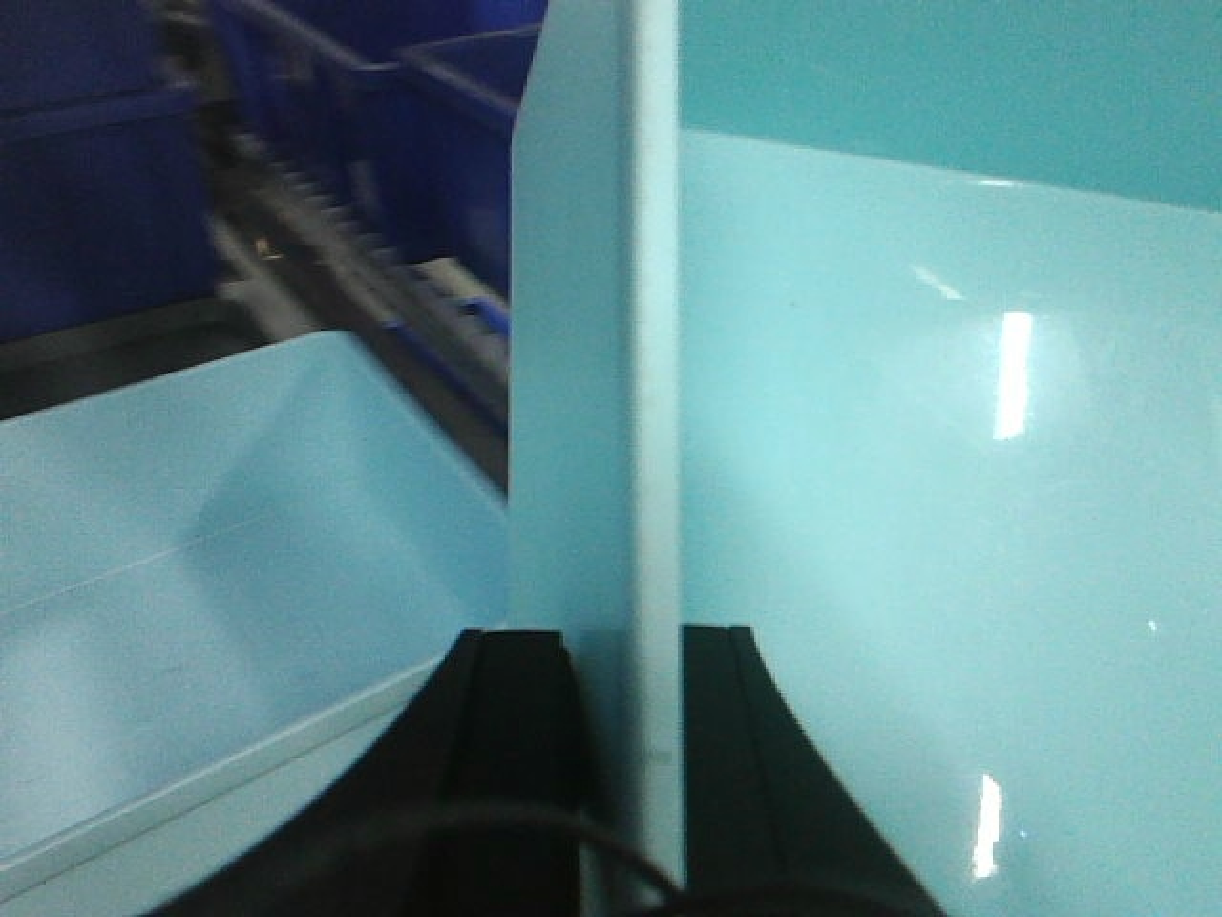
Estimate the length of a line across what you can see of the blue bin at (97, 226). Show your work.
Actual size ≈ 16.4 cm
Opposite edges: (80, 104), (110, 316)
Size in the image = √((110 - 80)² + (316 - 104)²) = 214 px
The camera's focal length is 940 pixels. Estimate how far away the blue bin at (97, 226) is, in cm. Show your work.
Distance from the camera = focal length · actual size / size in the image = 940 · 16.4 / 214 = 72.0 cm
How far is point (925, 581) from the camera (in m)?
0.200
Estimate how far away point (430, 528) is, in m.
0.493
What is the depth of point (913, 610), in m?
0.198
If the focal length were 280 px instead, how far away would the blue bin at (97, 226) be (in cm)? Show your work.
Distance from the camera = focal length · actual size / size in the image = 280 · 16.4 / 214 = 21.5 cm
